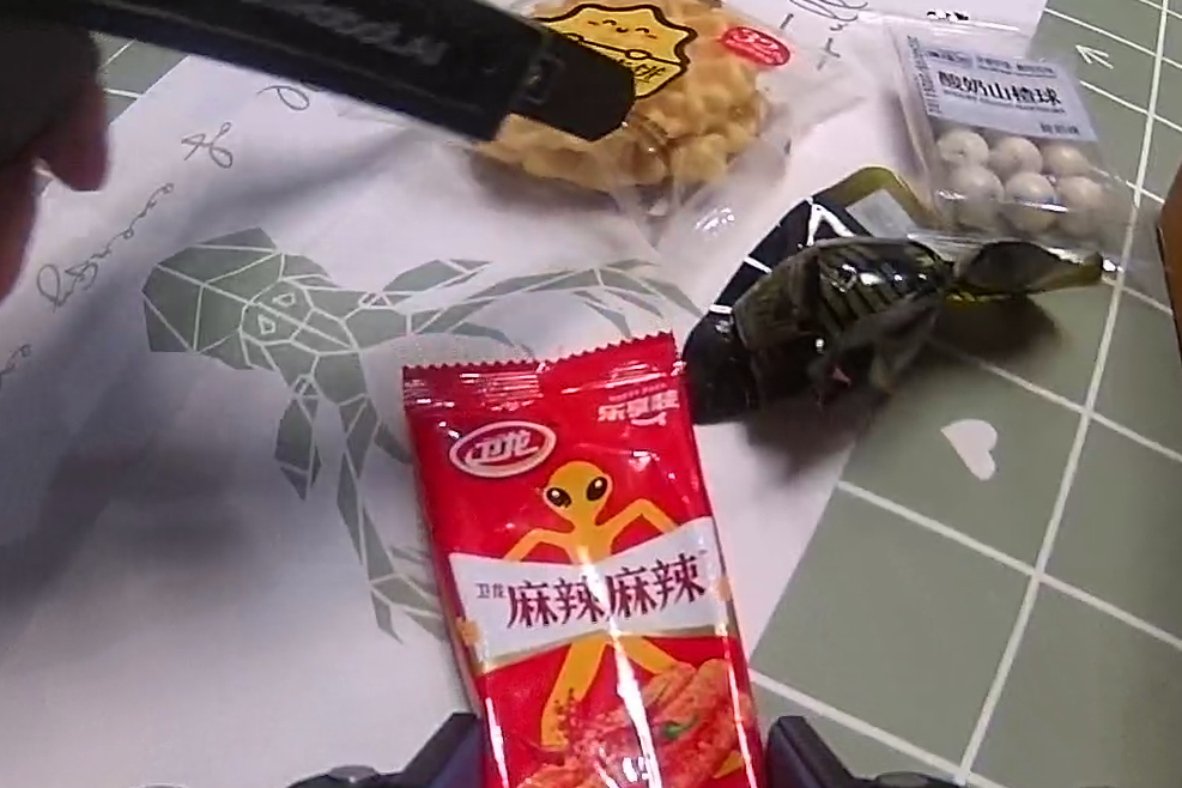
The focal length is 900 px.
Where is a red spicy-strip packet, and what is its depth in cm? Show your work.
Pixel: (601, 665)
Endpoints: (470, 679), (739, 643)
Apparent size = sqrt((739 - 470)^2 + (679 - 643)^2) = 271 px
Physical size: about 4.6 cm
Distance = focal length * physical size / apparent size = 900 * 4.6 / 271 = 15.3 cm
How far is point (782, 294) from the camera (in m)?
0.181
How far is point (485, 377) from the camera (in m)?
0.179
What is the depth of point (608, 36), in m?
0.225
